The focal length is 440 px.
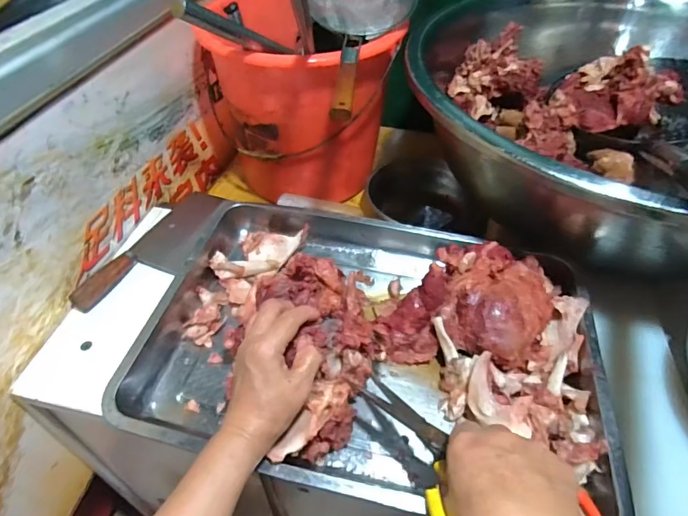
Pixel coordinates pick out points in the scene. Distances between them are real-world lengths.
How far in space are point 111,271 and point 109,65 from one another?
0.299 m

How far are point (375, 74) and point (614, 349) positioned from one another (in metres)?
0.525

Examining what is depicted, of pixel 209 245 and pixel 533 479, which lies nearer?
pixel 533 479

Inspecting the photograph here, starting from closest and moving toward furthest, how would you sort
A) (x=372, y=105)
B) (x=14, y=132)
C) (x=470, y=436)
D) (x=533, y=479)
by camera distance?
1. (x=533, y=479)
2. (x=470, y=436)
3. (x=14, y=132)
4. (x=372, y=105)

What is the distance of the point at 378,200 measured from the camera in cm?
91.2

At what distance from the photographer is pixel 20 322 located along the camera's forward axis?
526mm

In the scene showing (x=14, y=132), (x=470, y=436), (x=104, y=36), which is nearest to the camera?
(x=470, y=436)

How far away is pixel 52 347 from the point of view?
553 millimetres

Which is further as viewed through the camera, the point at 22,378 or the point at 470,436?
the point at 22,378

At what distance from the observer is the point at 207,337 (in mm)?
538

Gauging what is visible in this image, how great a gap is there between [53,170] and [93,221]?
0.099 meters

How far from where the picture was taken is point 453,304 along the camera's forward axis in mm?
515

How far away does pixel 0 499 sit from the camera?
0.539m

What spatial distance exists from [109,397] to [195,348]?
0.115 m

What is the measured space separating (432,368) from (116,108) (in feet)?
1.911

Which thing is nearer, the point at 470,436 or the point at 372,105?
the point at 470,436

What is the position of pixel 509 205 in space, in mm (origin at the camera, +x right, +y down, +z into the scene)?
(237, -76, 635)

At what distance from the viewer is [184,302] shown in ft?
1.841

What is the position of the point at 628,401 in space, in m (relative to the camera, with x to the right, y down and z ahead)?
(0.322, 0.163, 0.514)

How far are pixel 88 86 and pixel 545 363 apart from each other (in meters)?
0.679

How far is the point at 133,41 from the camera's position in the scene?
2.157ft

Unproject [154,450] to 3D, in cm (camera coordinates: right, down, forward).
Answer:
(-31.9, 32.2, 73.7)

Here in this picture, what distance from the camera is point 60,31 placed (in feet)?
1.774
